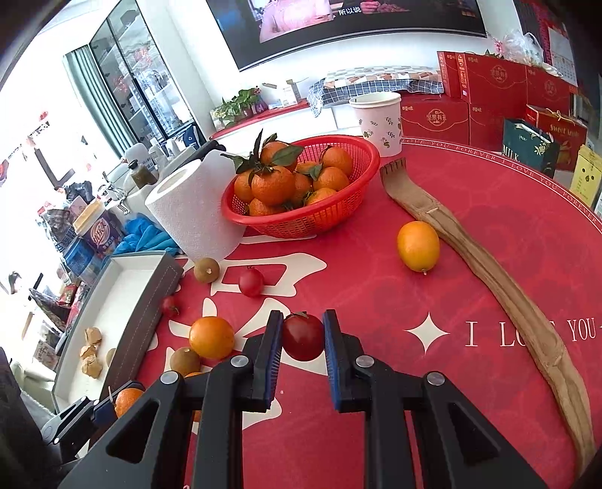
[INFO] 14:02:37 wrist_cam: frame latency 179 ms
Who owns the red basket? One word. Unknown
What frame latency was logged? 179 ms
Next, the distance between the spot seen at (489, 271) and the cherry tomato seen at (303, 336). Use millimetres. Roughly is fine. 140
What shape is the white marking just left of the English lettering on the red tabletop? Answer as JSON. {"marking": "four-pointed star"}
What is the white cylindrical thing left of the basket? A roll of paper towels
